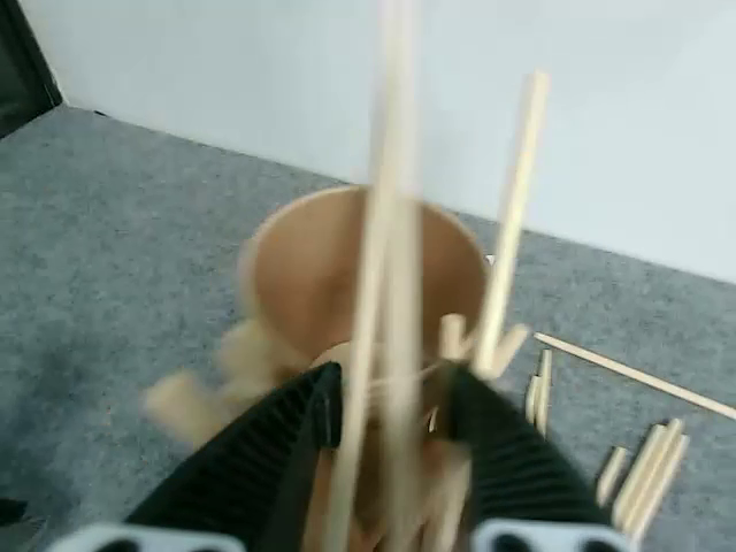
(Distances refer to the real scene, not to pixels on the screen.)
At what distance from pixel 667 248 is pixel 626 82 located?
133 mm

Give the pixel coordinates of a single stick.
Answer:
[514,208]

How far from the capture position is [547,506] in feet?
0.267

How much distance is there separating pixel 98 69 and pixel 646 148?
53.2cm

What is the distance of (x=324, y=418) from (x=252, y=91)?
426 mm

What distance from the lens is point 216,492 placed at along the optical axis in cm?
8.4

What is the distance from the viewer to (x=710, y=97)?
315 mm

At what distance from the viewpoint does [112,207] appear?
1.550ft

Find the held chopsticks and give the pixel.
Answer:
(388, 220)

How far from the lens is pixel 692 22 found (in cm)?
29.4

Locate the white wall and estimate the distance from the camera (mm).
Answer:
(231, 70), 470 mm

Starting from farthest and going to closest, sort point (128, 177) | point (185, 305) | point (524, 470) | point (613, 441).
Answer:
point (128, 177) → point (185, 305) → point (613, 441) → point (524, 470)

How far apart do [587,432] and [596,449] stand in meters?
0.011

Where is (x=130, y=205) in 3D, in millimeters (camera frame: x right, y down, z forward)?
(-231, -65, 475)

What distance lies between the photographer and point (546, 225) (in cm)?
42.5

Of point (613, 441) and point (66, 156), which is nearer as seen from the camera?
point (613, 441)

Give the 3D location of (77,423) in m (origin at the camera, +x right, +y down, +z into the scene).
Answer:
(-0.187, 0.090, 0.318)

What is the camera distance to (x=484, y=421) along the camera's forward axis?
104 millimetres

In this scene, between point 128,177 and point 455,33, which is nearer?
point 455,33

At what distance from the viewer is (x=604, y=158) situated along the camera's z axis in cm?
36.9
